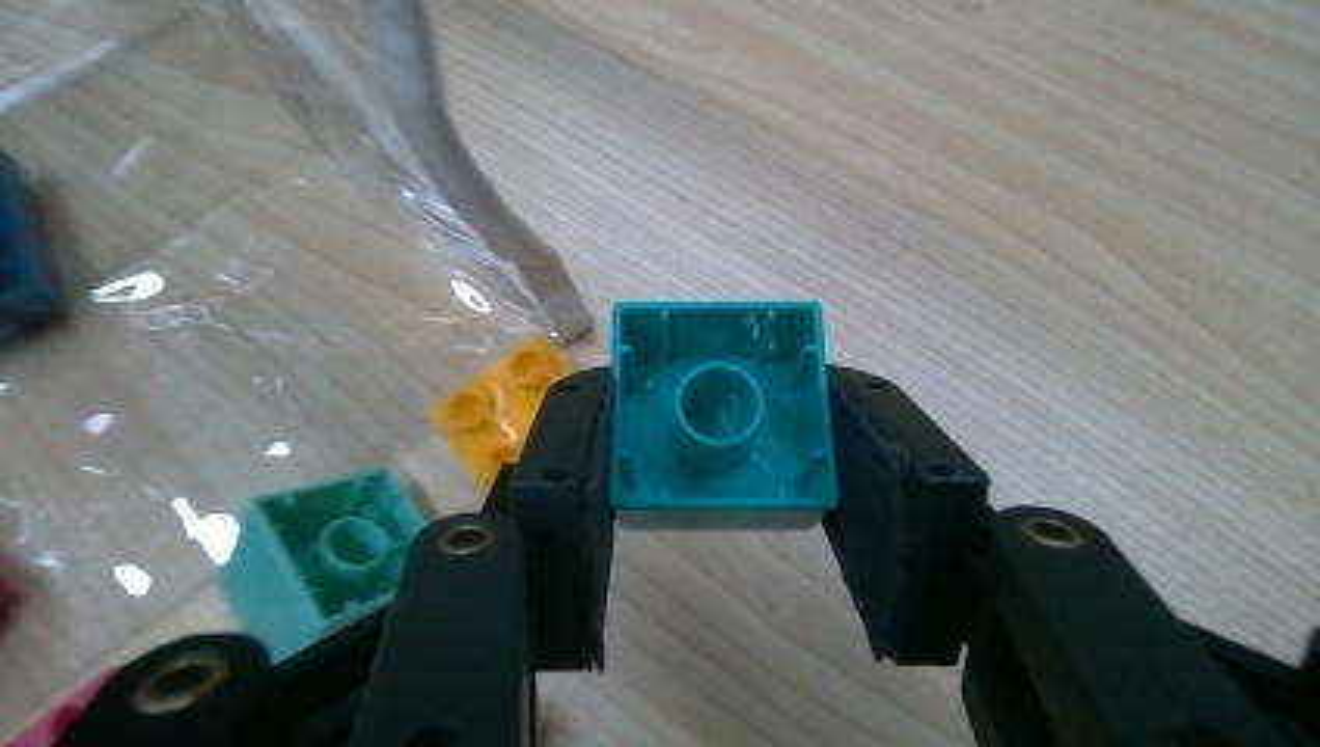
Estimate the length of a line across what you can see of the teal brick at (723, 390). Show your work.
Actual span ~ 3.2 cm
Opposite edges: (723, 303), (723, 524)
Span in pixels = 524 - 303 = 221 px
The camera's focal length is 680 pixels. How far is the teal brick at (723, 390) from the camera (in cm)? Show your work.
Distance from the camera = focal length * actual span / span in pixels = 680 * 3.2 / 221 = 9.8 cm
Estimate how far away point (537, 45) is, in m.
0.225
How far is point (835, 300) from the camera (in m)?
0.179
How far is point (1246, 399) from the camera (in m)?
0.162
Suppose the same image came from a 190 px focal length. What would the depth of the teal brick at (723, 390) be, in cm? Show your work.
Distance from the camera = focal length * actual span / span in pixels = 190 * 3.2 / 221 = 2.8 cm
